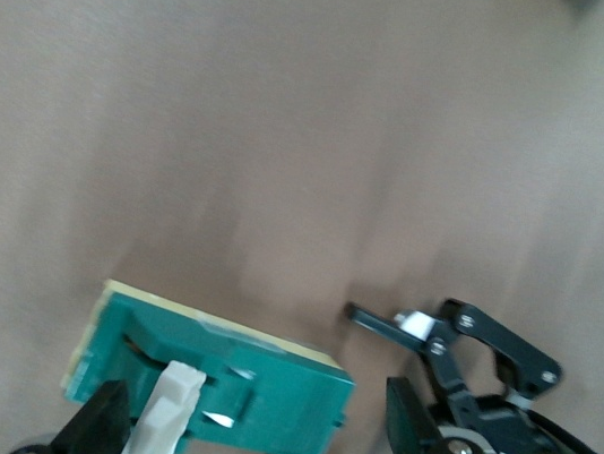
Operator: Point (2, 219) and point (572, 306): how much farther off is the second one?
Robot: The front-to-back separation from point (2, 219) back to point (572, 306) is 13.6 centimeters.
Operator: Point (207, 422) and point (368, 0): how much farther off is the second one?
Robot: The front-to-back separation from point (207, 422) back to point (368, 0) is 3.2 centimeters.
Operator: Point (94, 123) and point (335, 196): how much farther off is the second one?
Robot: The front-to-back separation from point (94, 123) back to point (335, 196) is 4.7 centimeters.
Operator: In this picture, how far from the camera is point (490, 162)?
Robot: Relative to the camera, point (490, 162) sits at a depth of 25.3 centimeters.
Operator: I'm wondering how far point (490, 162) is from point (2, 219).
Robot: The vector from point (2, 219) to point (490, 162) has a length of 24.2 centimeters.
Operator: Find the real distance, not the image one, between point (572, 306) and point (207, 422).
Robot: Point (572, 306) and point (207, 422) are 25.6 centimeters apart.
